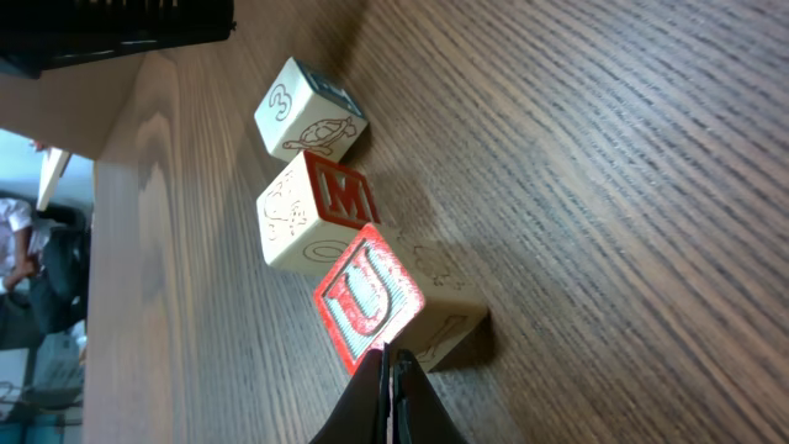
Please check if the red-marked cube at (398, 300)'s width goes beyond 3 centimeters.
yep
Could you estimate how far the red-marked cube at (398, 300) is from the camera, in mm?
about 95 millimeters
